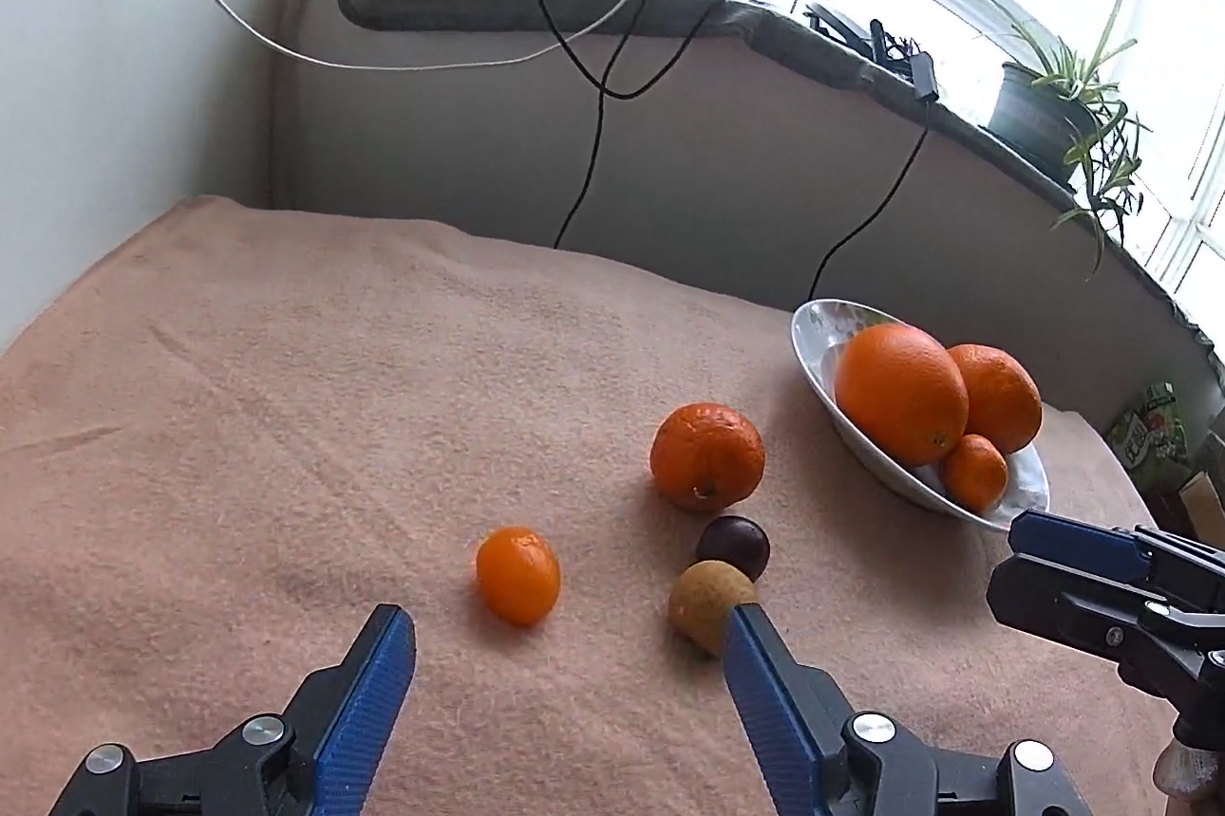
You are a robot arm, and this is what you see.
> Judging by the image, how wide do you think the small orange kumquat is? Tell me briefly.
It measures about 24 millimeters.
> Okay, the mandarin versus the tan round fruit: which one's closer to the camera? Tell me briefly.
The tan round fruit is closest.
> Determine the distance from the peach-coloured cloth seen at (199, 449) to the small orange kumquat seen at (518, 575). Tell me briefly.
It comes to 121 millimeters.
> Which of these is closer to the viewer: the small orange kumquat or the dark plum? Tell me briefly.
the small orange kumquat
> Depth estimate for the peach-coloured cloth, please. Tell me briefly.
174 millimeters, roughly.
